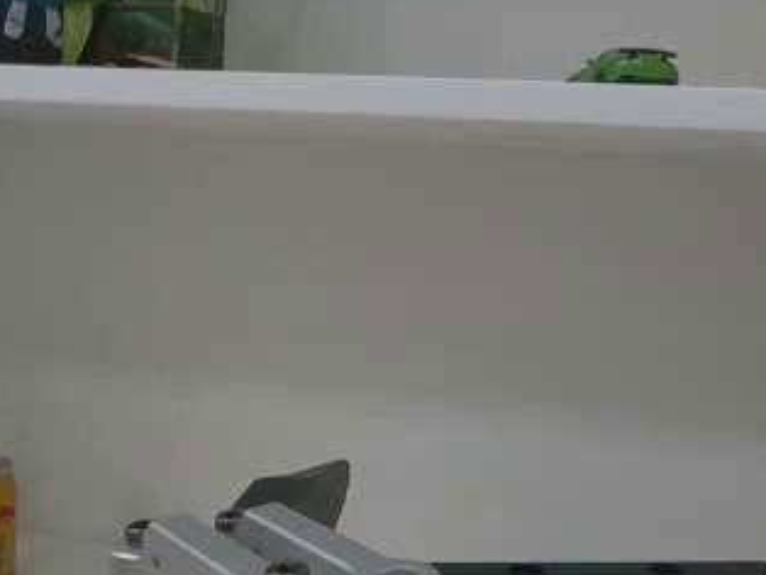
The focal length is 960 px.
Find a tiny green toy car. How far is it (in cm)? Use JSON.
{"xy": [633, 64], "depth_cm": 45.1}
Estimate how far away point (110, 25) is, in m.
0.594
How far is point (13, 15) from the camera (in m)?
0.560
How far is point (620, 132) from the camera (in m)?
0.444
